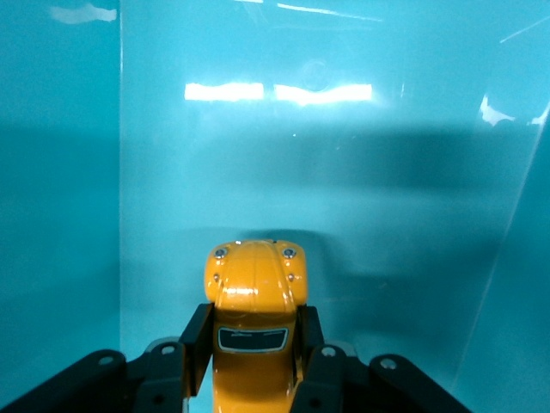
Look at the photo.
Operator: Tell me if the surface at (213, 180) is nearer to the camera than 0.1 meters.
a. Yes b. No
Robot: b
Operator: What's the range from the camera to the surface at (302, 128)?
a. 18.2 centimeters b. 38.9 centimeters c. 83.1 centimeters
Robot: a
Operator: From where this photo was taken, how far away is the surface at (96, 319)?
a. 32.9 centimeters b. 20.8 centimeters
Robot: b
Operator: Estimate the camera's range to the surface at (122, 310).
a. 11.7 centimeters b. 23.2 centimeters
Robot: b
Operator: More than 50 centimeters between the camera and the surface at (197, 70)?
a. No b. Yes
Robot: a
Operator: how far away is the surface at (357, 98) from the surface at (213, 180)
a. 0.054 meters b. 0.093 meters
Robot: b
